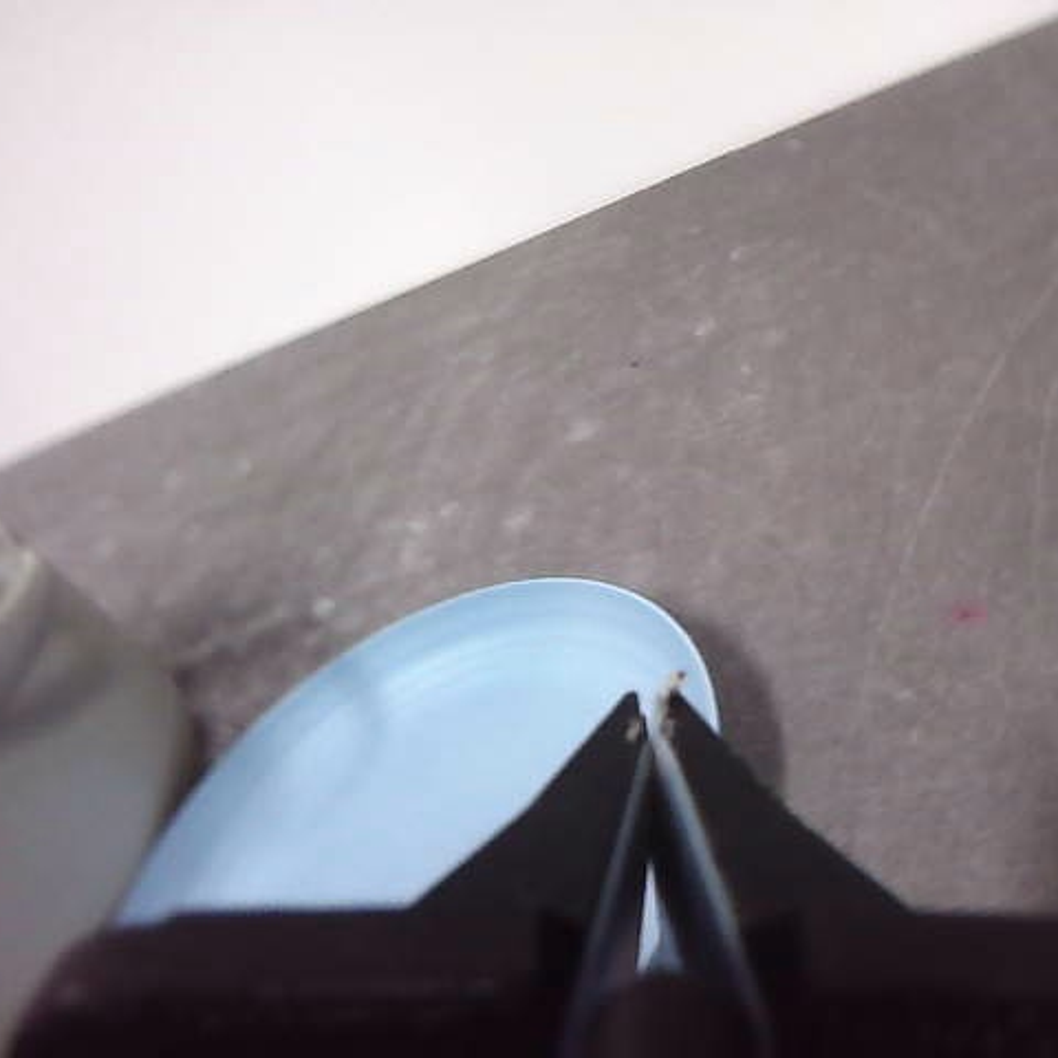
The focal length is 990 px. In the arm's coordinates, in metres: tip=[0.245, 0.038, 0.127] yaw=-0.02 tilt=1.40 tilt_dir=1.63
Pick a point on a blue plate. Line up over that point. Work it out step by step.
Blue plate: at (417, 761)
Where the gripper would land: below the image
Gap right in the image ≈ -0.134 m
Gap up in the image ≈ 0.143 m
Image right, in the arm's axes = (cos(yaw), sin(yaw)) = (cos(-0.02), sin(-0.02)) = (1.000, -0.020)
Image up, in the arm's axes = (-sin(yaw), cos(yaw)) = (0.020, 1.000)
Move = gap right × image right + gap up × image up = -0.134 × (1.000, -0.020) + 0.143 × (0.020, 1.000) = (-0.131, 0.146) m
Goal = tip + move = (0.245, 0.038) + (-0.131, 0.146) = (0.114, 0.184) m
Distance to move = √((-0.131)² + 0.146²) = 0.196 m
Lined up already (within 0.02 m)? 0.196 ≥ 0.02, so no
